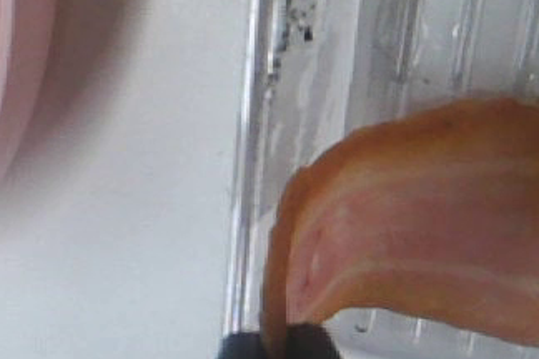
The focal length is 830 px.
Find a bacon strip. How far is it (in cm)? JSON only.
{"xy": [453, 213], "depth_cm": 15.7}
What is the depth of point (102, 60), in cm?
18.4
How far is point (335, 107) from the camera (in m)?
0.171
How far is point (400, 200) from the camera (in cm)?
15.8
